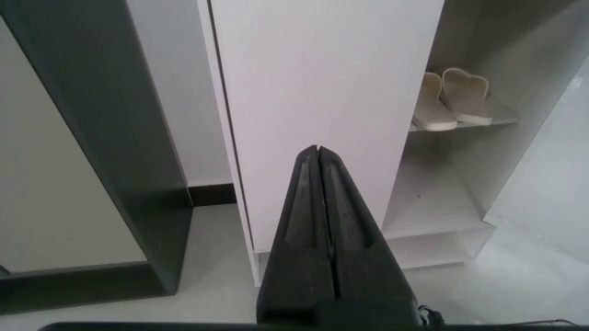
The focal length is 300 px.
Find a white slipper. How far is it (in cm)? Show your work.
Pixel: (465, 86)
Edges: (441, 96), (486, 96)
Size in the image = 486 - 441 = 45 px
True size ~ 8.3 cm
Depth = focal length * true size / size in the image = 300 * 8.3 / 45 = 55.3 cm
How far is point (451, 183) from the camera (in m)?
0.674
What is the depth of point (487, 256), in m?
0.696
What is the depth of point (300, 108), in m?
0.388
